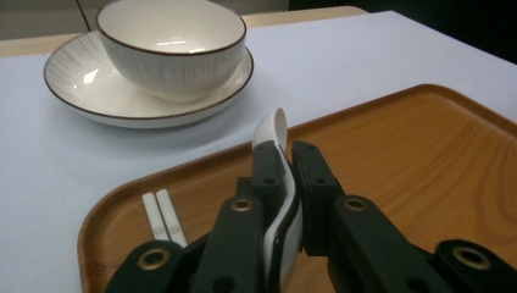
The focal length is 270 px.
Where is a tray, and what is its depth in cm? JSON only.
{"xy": [418, 149], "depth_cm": 23.9}
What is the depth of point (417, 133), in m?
0.26
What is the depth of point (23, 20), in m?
1.07
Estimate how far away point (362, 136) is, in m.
0.24
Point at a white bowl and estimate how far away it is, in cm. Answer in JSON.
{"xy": [173, 39], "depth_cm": 26.0}
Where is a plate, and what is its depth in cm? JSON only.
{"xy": [87, 83], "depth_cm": 24.8}
